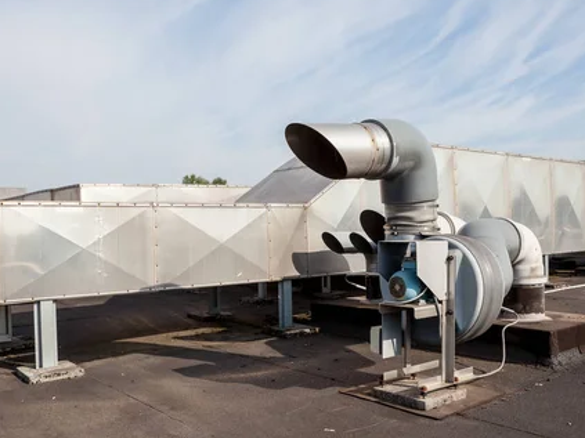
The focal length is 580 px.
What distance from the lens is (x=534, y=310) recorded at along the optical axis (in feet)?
29.9

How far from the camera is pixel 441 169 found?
585 inches

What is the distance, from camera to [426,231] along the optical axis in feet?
23.7

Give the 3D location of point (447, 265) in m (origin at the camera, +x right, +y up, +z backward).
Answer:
(1.78, -0.55, -6.79)

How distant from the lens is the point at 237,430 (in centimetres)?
583

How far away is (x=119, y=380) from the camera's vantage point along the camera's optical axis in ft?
26.0

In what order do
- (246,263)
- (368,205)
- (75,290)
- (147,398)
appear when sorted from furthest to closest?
(368,205)
(246,263)
(75,290)
(147,398)

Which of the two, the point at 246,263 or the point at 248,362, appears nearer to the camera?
the point at 248,362

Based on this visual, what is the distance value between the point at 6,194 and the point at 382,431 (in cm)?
2306

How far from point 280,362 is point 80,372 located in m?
2.97

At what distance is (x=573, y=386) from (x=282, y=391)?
11.7 feet

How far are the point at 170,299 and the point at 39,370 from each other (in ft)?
28.5

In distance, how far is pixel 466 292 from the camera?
22.6 ft

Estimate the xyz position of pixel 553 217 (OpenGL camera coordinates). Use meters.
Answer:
(8.19, 0.03, -18.76)

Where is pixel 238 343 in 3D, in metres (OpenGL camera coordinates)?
(-0.98, -2.25, -10.33)

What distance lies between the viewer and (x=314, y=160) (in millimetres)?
7258

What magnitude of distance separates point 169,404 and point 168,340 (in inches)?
163

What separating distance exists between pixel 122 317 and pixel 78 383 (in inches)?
239

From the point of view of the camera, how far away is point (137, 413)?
253 inches

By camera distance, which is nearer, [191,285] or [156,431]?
[156,431]

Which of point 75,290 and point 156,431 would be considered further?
point 75,290

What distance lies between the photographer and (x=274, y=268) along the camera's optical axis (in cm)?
1103

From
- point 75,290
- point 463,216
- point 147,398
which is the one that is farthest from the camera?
point 463,216
